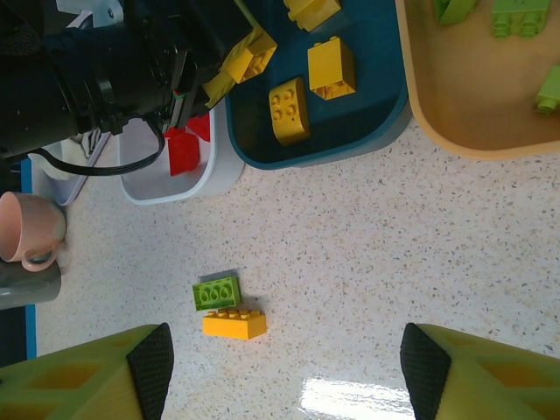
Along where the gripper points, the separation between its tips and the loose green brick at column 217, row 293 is 24 centimetres.
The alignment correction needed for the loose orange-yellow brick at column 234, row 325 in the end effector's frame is 5 centimetres left and 18 centimetres down.
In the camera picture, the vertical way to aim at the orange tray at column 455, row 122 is up.
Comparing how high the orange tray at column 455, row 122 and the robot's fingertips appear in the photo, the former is higher.
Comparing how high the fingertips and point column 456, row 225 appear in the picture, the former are lower.
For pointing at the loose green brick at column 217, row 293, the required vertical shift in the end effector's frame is down.
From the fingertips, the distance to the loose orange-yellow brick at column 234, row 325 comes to 27 centimetres.
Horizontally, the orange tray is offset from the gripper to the right.
